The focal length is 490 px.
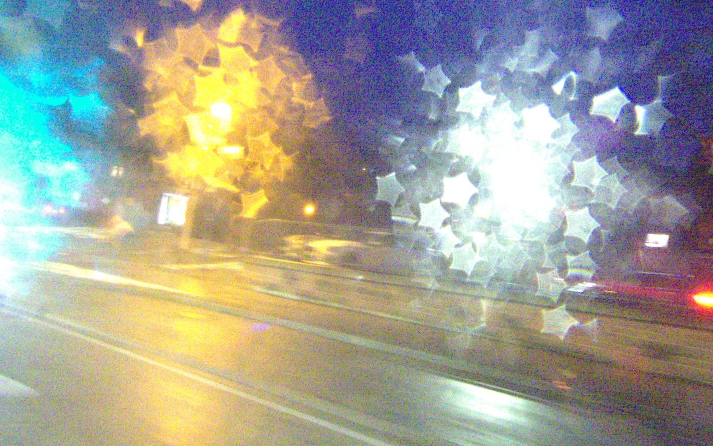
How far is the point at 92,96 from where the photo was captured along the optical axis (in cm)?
1364

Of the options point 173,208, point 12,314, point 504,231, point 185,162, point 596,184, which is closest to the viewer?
point 12,314

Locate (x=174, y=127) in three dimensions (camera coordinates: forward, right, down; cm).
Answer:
(1756, -613, -307)

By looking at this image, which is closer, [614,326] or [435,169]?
[614,326]

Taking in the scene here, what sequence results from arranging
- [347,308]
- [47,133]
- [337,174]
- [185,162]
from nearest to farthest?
[347,308] → [47,133] → [185,162] → [337,174]

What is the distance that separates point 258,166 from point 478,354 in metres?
17.0

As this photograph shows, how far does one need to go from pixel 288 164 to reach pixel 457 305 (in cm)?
1370

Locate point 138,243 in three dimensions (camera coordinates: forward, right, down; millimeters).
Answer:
(22752, -9597, 908)

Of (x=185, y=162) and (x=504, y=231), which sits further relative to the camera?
(x=504, y=231)

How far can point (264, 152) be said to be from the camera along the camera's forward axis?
75.4 feet

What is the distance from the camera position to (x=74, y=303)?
352 inches

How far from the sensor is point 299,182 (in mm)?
23392

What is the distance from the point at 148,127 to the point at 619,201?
43.4 m

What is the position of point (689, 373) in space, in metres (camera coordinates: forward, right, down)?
(7.52, 5.47, 2.36)

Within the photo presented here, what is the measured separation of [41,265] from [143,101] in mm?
7035

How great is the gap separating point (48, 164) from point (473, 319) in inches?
439

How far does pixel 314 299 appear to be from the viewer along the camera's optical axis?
481 inches

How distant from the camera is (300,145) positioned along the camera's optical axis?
903 inches

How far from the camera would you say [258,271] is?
1357cm

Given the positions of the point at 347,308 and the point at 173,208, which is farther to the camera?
the point at 173,208

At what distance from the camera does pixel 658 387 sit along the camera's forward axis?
23.0ft

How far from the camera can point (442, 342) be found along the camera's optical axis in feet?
27.6

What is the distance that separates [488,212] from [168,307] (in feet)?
154
